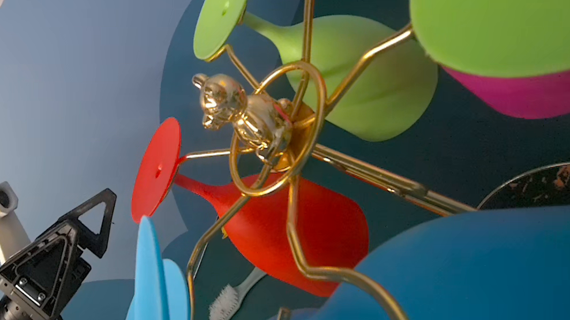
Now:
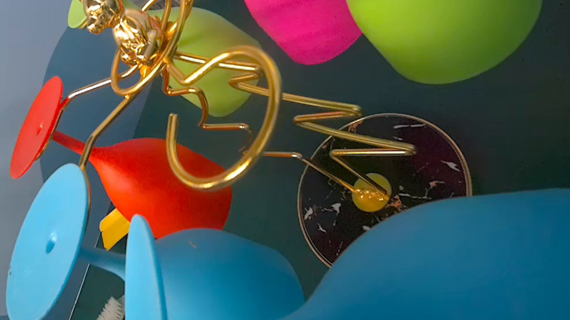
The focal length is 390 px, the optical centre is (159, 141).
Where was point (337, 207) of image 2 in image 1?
hidden
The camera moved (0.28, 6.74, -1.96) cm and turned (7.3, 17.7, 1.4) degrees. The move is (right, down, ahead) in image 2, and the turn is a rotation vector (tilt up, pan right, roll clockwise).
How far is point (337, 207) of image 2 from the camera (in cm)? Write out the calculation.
Match in image 1: hidden, so can't triangulate
Depth ≈ 39.1 cm
